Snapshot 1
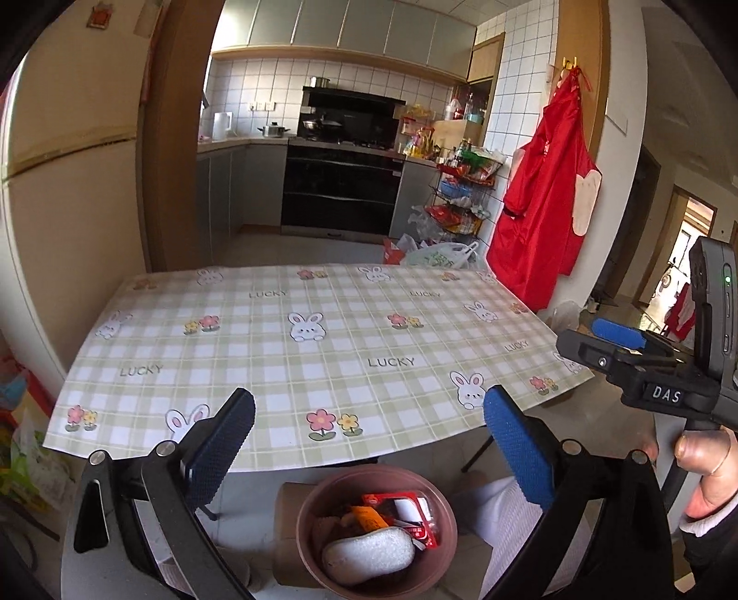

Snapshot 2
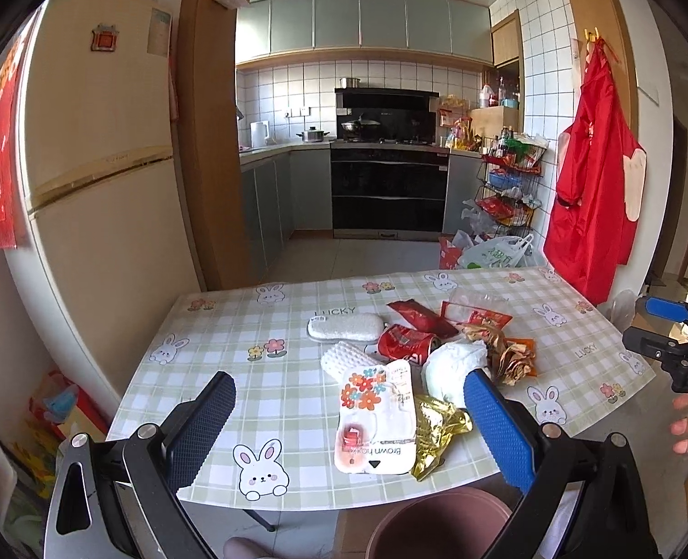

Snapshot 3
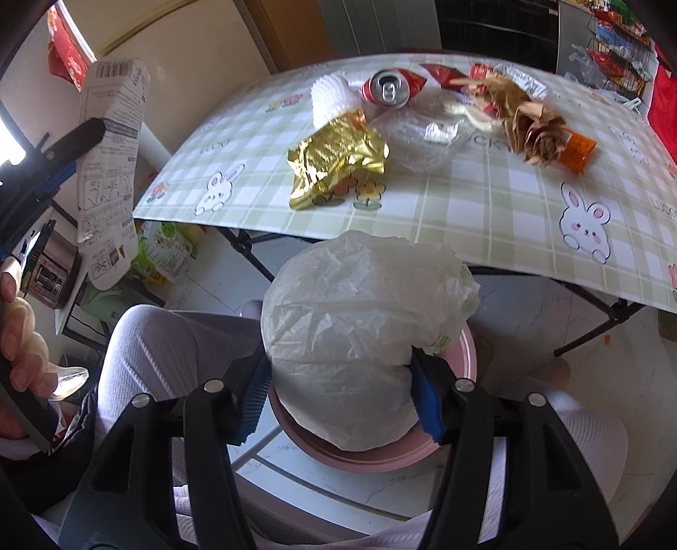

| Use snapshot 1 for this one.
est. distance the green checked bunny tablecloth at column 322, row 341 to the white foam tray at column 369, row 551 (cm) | 39.9 |
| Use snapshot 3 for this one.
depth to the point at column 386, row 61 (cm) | 44.5 |
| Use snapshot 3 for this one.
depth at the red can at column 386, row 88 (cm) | 26.2 |
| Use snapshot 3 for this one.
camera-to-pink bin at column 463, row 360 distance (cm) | 26.9 |
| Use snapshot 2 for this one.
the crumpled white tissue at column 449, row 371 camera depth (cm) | 34.4 |
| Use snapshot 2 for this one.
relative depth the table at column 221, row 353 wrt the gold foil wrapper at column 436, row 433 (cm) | 19.2 |
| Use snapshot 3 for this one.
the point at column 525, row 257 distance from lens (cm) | 18.1 |
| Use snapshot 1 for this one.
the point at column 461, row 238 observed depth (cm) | 177.5 |
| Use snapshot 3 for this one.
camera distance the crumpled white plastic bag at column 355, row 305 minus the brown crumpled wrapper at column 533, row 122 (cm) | -4.5 |
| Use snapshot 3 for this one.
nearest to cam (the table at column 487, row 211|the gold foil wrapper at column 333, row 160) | table |
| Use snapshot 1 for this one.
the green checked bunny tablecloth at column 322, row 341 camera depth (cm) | 53.2 |
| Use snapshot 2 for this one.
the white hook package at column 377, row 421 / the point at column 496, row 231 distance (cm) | 162.8 |
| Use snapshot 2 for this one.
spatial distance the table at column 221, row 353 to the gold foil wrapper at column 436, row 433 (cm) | 42.0 |
